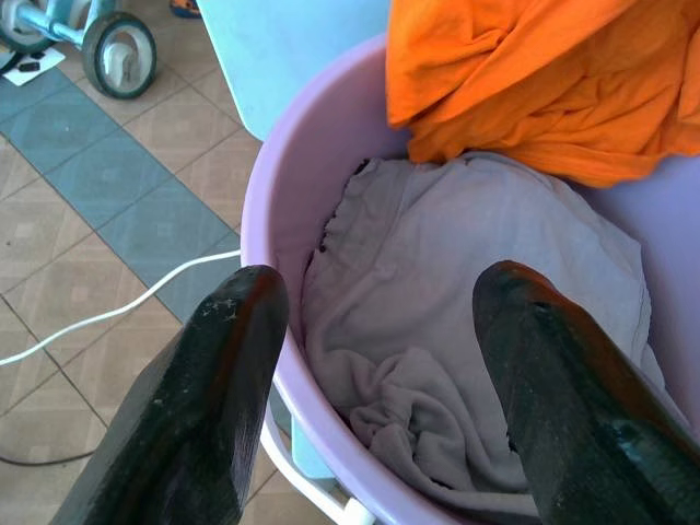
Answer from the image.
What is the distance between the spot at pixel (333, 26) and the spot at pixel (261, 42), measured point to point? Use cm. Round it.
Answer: 5cm
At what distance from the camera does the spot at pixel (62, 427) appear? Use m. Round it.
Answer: 0.72m
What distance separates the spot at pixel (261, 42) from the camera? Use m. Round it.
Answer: 0.33m
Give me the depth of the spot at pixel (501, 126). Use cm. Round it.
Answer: 30cm
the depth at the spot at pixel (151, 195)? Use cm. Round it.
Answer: 91cm
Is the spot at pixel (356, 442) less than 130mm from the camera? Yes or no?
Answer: no
